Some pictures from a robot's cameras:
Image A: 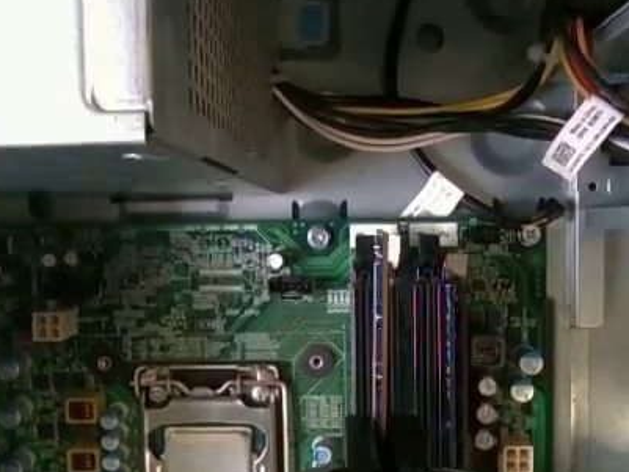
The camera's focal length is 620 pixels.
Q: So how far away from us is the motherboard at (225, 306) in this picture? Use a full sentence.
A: Measured from the camera, the motherboard at (225, 306) is 21.7 centimeters away.
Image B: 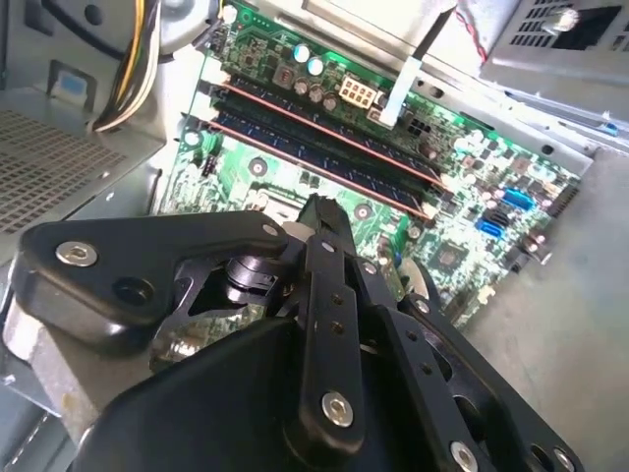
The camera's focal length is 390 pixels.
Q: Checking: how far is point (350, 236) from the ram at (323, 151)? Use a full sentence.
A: The actual distance between point (350, 236) and the ram at (323, 151) is close to 10.7 centimeters.
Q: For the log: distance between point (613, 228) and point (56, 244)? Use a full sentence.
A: Measured in 3D, the distance from point (613, 228) to point (56, 244) is 26.5 centimeters.
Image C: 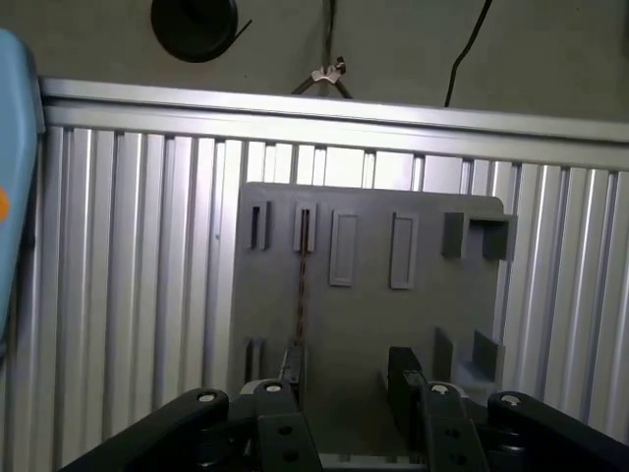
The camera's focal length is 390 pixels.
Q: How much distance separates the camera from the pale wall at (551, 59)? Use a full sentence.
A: The pale wall at (551, 59) is at a depth of 107.2 centimeters.
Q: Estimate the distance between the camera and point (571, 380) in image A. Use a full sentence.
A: The photo places point (571, 380) in image A at a depth of 22.5 centimeters.
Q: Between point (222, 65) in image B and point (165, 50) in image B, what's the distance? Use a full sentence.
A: A straight line from point (222, 65) in image B to point (165, 50) in image B would be 3.6 centimeters long.
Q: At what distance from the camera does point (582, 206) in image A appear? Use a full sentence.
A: In camera coordinates, point (582, 206) in image A has a depth of 21.4 centimeters.
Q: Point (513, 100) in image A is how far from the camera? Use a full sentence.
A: Point (513, 100) in image A appears at a camera distance of 20.6 centimeters.
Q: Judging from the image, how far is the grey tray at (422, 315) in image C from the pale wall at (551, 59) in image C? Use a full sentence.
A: The distance of the grey tray at (422, 315) in image C from the pale wall at (551, 59) in image C is about 111.0 centimeters.
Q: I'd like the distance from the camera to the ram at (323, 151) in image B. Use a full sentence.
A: The depth of the ram at (323, 151) in image B is 23.5 centimeters.
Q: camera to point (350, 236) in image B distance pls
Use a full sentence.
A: From the lens, point (350, 236) in image B is about 14.0 centimeters away.
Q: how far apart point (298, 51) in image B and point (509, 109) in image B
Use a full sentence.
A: The direct distance between point (298, 51) in image B and point (509, 109) in image B works out to 13.6 centimeters.
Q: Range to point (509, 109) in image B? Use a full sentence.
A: The distance between the lens and point (509, 109) in image B is 24.1 centimeters.
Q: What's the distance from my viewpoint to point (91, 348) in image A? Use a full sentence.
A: The distance between the camera and point (91, 348) in image A comes out to 22.0 centimeters.
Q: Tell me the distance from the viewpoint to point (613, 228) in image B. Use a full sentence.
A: Point (613, 228) in image B lies at roughly 22.0 centimeters from the camera.
